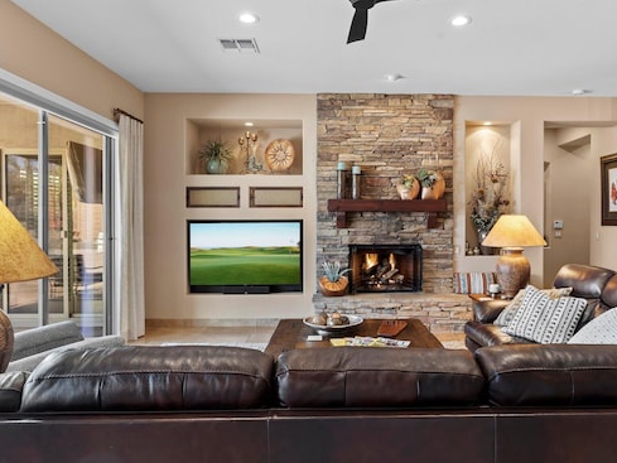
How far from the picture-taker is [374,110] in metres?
4.98

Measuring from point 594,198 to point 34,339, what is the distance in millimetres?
6368

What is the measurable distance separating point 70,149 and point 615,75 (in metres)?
5.43

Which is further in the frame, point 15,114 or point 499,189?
point 499,189

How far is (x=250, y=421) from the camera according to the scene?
1.08 m

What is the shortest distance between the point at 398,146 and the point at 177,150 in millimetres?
2672

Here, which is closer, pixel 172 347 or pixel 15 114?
pixel 172 347

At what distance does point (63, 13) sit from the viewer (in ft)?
10.5

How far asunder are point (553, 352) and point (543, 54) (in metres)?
3.49

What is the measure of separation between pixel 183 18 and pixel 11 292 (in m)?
2.44

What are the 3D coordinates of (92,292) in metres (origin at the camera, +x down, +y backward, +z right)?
(0.62, -4.46, -2.19)

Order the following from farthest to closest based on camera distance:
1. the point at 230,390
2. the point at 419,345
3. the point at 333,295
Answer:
the point at 333,295 > the point at 419,345 > the point at 230,390

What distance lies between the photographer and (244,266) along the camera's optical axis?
5.18 m

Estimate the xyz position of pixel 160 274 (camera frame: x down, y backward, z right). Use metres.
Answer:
(0.52, -5.22, -1.77)

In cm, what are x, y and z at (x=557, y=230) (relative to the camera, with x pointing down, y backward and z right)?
(-2, -642, 402)

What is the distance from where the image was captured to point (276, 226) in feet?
16.8

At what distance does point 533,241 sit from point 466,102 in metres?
1.95

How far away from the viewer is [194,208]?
5.18 meters

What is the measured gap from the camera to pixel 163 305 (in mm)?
5224

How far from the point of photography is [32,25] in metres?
3.31

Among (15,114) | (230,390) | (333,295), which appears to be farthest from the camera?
(333,295)

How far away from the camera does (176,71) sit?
4.38m
